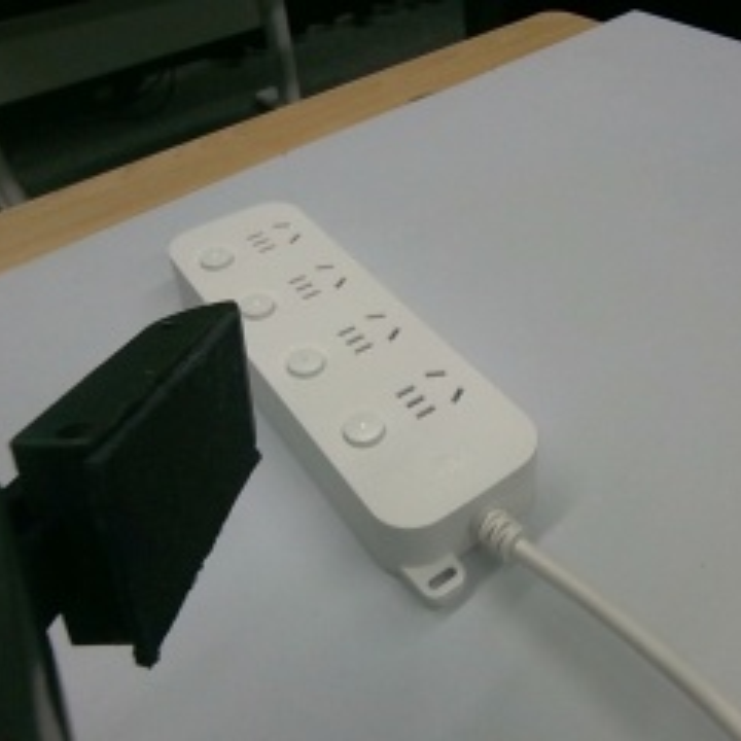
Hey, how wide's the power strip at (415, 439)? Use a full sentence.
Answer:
The width across the power strip at (415, 439) works out to 7.2 centimeters.
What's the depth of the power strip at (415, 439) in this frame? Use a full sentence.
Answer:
The power strip at (415, 439) is at a depth of 23.5 centimeters.
